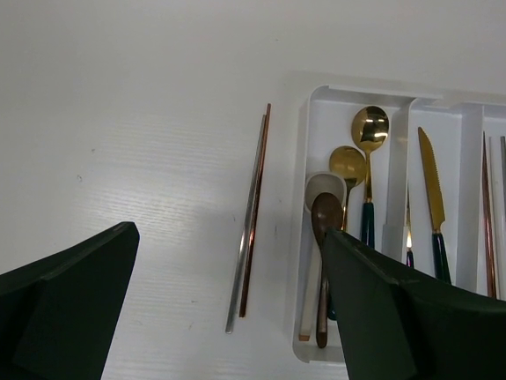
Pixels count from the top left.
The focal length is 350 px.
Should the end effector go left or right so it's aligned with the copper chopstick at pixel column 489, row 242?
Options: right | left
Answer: right
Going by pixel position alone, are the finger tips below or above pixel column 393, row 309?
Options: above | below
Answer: above
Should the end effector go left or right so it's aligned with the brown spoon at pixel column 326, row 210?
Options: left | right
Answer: right
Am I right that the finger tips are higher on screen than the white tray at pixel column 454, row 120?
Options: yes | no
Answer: no
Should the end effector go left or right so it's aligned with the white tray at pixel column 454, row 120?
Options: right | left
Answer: right
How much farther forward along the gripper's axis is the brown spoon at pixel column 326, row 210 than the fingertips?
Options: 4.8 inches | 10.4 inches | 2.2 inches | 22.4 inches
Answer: 4.8 inches
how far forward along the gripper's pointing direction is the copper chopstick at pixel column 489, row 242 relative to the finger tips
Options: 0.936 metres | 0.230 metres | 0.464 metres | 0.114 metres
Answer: 0.114 metres
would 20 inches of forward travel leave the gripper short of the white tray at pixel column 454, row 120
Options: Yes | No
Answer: No
